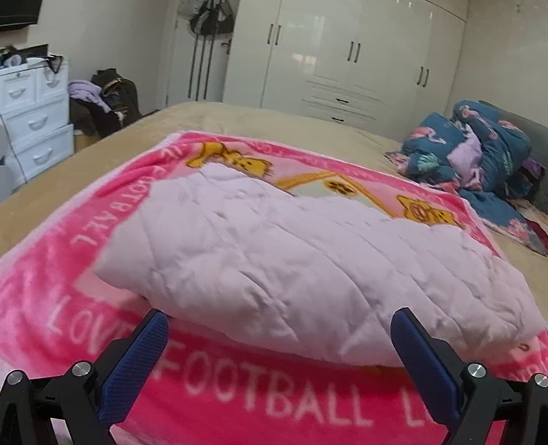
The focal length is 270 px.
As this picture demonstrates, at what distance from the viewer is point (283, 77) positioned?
2.419m

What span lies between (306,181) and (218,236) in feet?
1.578

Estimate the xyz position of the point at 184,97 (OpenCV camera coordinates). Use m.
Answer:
(-1.127, -1.587, 3.078)

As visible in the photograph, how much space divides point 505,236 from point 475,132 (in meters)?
0.576

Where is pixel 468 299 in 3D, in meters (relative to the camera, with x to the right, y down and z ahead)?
(0.236, 0.091, 0.261)

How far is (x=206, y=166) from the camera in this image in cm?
43.5

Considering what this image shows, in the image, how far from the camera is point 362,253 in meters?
0.284

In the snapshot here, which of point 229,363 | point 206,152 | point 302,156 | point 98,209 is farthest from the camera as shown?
point 302,156

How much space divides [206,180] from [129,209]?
169 mm

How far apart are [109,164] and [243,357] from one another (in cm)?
61.0

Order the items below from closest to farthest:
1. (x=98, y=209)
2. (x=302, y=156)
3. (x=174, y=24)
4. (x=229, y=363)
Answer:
(x=229, y=363) → (x=98, y=209) → (x=302, y=156) → (x=174, y=24)

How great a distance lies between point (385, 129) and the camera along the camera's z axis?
2.634 m

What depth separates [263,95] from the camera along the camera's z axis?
99.43 inches

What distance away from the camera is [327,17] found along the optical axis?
80.82 inches

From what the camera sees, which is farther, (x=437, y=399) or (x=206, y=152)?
(x=206, y=152)

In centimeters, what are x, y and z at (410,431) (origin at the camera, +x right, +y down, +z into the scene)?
(14.7, 22.2, 20.0)

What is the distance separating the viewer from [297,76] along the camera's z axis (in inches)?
94.71

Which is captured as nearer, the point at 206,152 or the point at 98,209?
the point at 98,209

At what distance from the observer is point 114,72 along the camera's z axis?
1.761 metres

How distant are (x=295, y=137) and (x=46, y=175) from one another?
0.968 meters

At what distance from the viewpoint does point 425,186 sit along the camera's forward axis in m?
0.888

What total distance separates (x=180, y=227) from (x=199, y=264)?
4.3 centimetres

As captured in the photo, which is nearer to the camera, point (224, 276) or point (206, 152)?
point (224, 276)
